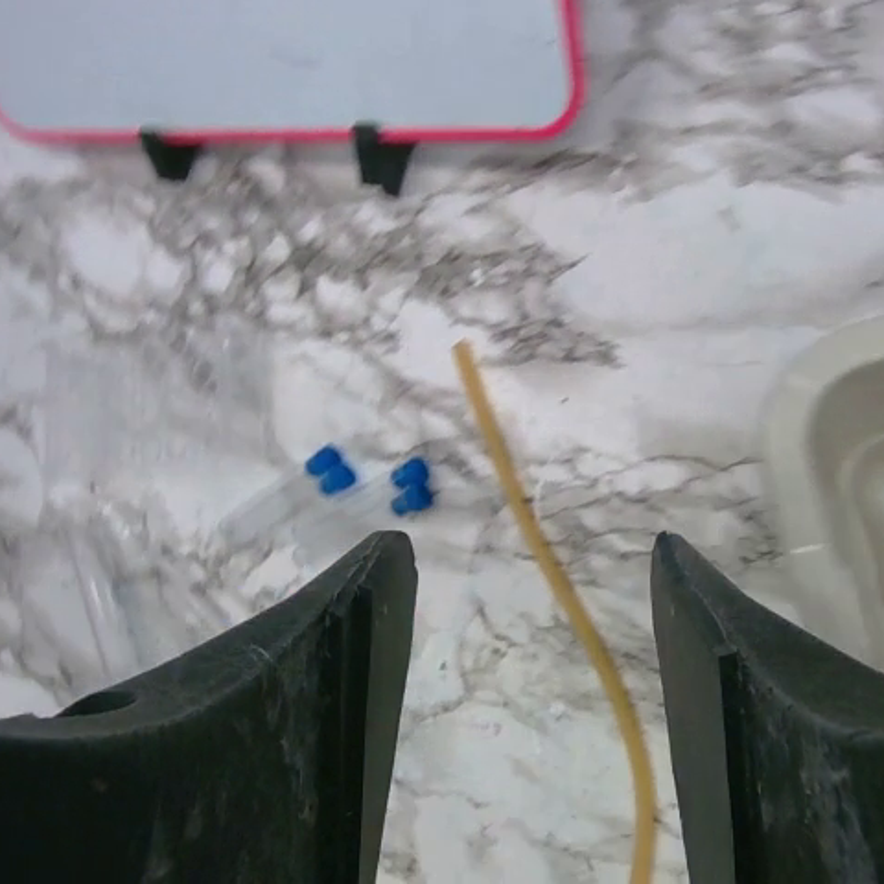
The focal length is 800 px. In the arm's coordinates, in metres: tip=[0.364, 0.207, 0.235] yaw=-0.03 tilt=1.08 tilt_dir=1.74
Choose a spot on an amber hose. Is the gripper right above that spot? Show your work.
Amber hose: pixel (487, 422)
Going straight down, the gripper lands at: (721, 570)
Error right in the image ≈ -0.111 m
Error up in the image ≈ 0.074 m
Image right, in the arm's axes = (cos(yaw), sin(yaw)) = (cos(-0.03), sin(-0.03)) = (1.000, -0.030)
Image up, in the arm's axes = (-sin(yaw), cos(yaw)) = (0.030, 1.000)
Move = error right · image right + error up · image up = -0.111 · (1.000, -0.030) + 0.074 · (0.030, 1.000) = (-0.109, 0.077) m
Goal = tip + move = (0.364, 0.207) + (-0.109, 0.077) = (0.255, 0.284) m
Distance to move = √((-0.109)² + 0.077²) = 0.133 m
Lined up (within 0.02 m)? 0.133 ≥ 0.02, so no
